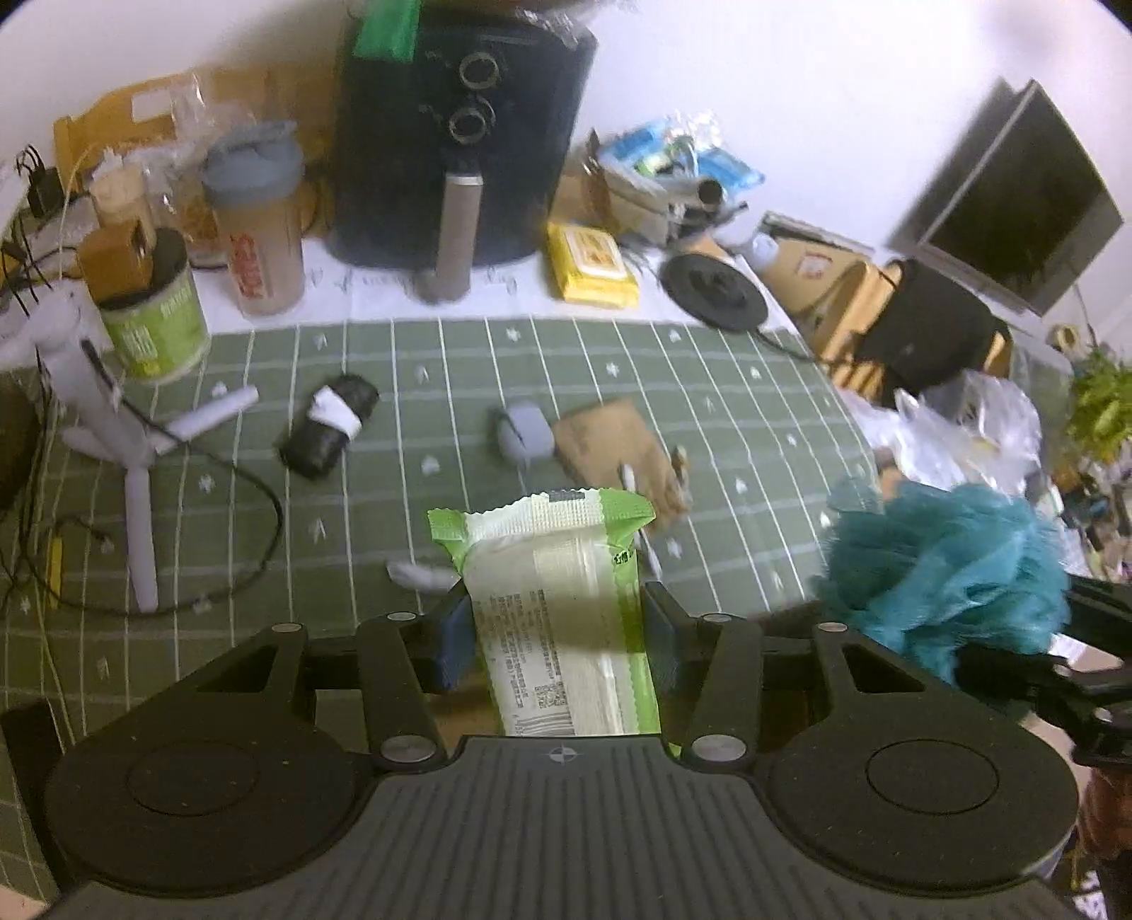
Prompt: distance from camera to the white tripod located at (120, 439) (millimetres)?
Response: 288mm.

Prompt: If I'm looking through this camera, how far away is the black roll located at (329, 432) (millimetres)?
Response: About 385mm from the camera.

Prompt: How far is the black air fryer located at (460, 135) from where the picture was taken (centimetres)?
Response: 38.8cm from the camera.

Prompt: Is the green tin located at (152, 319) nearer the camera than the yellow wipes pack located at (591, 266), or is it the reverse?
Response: the green tin

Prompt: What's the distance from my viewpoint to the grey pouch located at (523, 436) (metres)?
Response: It's roughly 0.435m from the lens.

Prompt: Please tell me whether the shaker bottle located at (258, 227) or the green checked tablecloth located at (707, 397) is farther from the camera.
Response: The green checked tablecloth.

